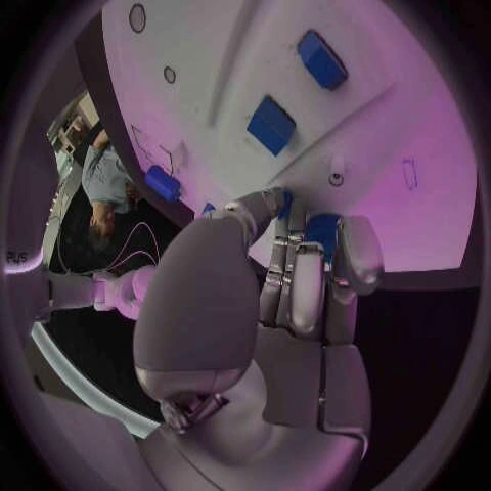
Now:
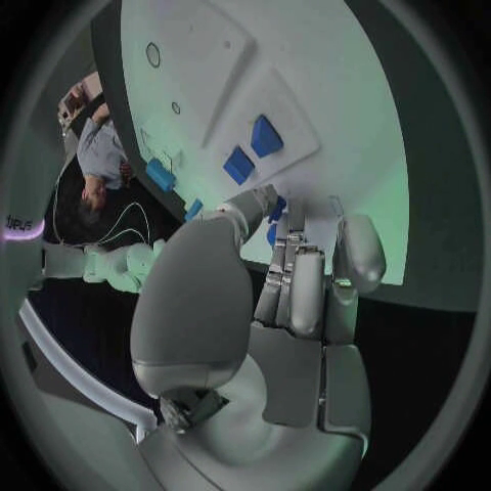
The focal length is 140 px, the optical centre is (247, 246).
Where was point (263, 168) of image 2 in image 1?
[308, 126]
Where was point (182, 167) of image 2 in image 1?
[187, 166]
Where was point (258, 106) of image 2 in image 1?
[300, 21]
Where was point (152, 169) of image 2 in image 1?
[153, 178]
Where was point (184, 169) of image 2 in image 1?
[189, 168]
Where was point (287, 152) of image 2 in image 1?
[351, 91]
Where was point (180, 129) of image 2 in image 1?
[178, 107]
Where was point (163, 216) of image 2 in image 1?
[174, 234]
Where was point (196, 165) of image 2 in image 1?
[204, 155]
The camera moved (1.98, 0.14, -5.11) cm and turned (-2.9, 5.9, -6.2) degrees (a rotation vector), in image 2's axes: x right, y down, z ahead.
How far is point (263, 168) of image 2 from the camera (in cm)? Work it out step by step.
Same point in image 1: (308, 126)
Lens distortion: too large to triangulate
Depth by eye: about 11.3 cm
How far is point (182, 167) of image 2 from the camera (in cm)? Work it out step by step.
Same point in image 1: (187, 166)
Lens distortion: too large to triangulate
Depth by eye: about 20.4 cm
